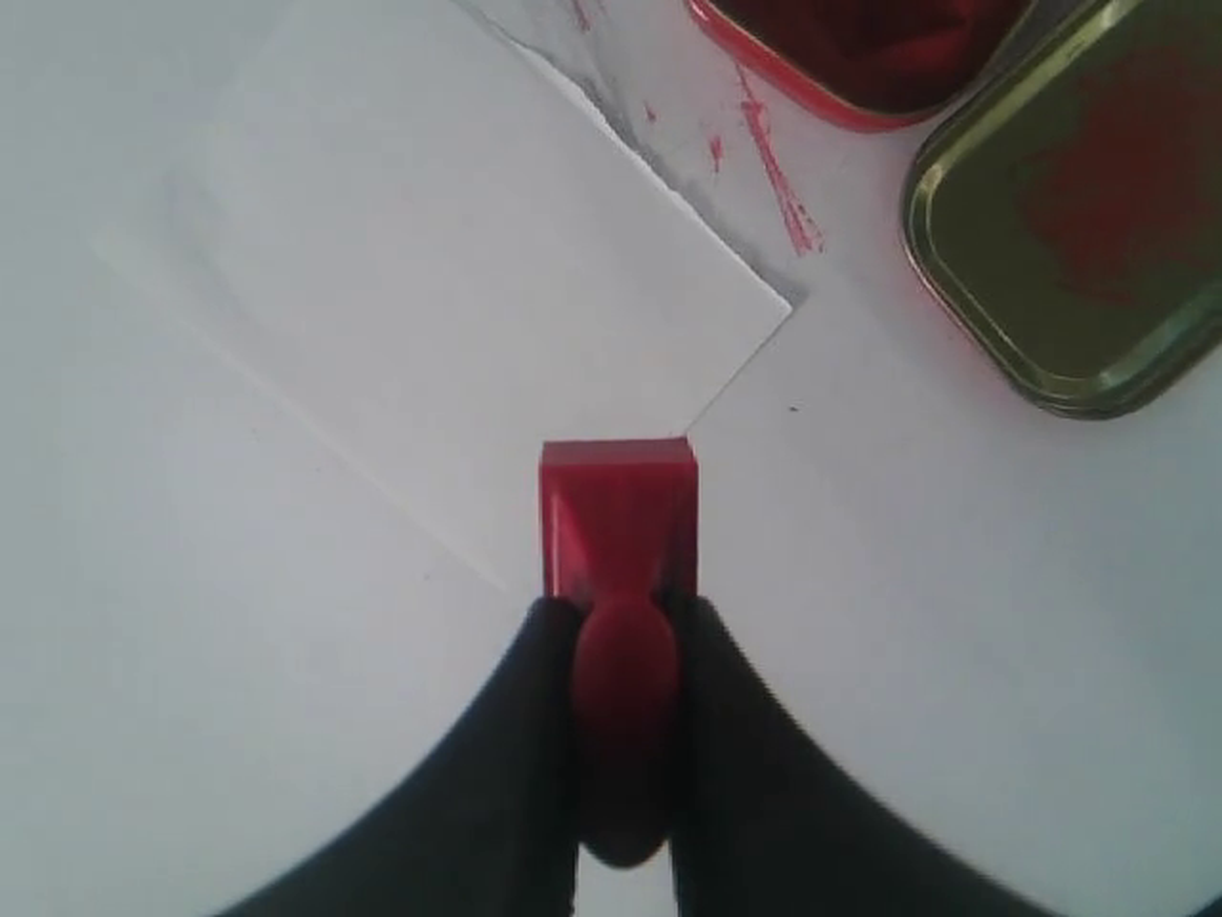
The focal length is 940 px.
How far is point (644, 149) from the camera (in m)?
0.235
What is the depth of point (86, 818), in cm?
24.4
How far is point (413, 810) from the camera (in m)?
0.073
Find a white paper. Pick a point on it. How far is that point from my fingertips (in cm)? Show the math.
Where the fingertips would meet: pixel (622, 666), depth ≈ 12.0 cm
White paper: pixel (396, 224), depth ≈ 23.6 cm
Ahead = object depth - fingertip depth = 23.6 - 12.0 = 11.6 cm
Right of the fingertips ≈ -5.5 cm
Down from the fingertips ≈ -8.0 cm
Total distance = √(ahead² + right² + down²) = √(11.6² + (-5.5)² + (-8.0)²) = 15.1 cm
